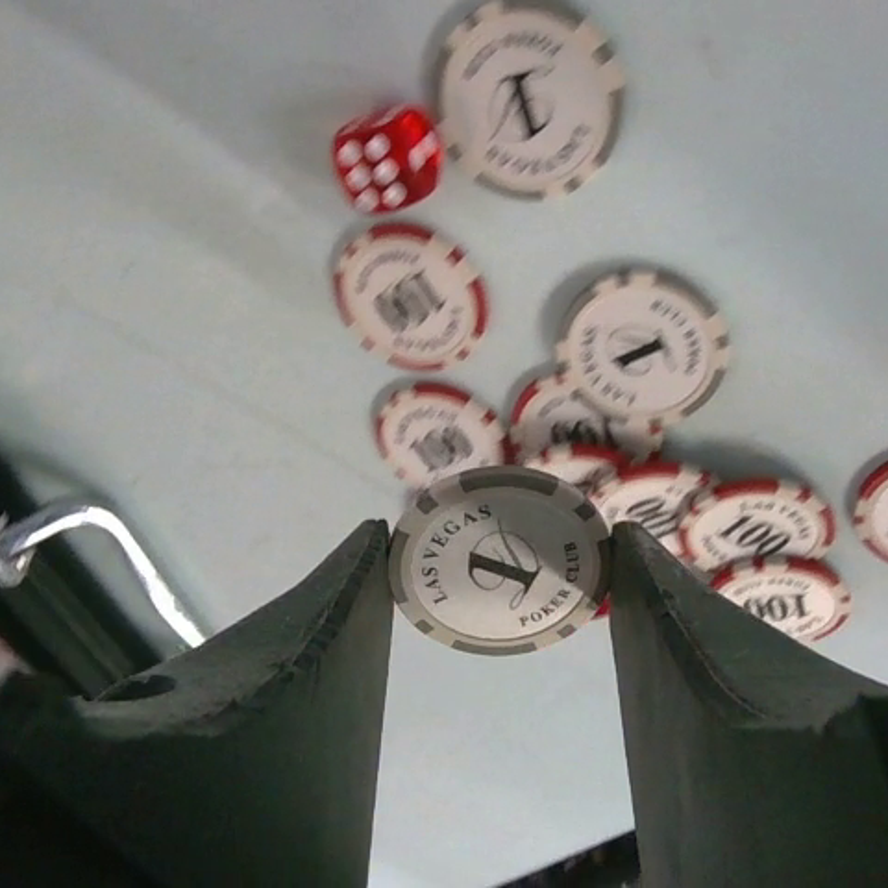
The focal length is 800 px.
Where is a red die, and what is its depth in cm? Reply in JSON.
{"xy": [387, 143], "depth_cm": 16.1}
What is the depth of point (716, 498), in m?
0.202
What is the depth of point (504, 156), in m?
0.169
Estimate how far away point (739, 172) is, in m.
0.160
